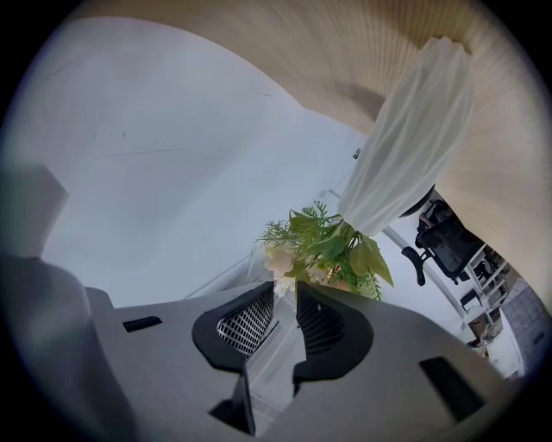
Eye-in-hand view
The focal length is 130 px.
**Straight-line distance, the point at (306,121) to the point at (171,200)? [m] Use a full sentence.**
The point at (171,200) lies at a distance from the point at (306,121) of about 0.782 m.

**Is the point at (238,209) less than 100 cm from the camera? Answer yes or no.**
yes

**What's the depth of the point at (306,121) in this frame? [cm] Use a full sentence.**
The camera is separated from the point at (306,121) by 64.1 cm.

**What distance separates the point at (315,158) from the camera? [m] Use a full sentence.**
The depth of the point at (315,158) is 1.101 m.

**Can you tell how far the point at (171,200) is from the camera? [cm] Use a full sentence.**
The distance from the camera to the point at (171,200) is 36.5 cm.

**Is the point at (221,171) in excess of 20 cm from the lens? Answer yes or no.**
yes

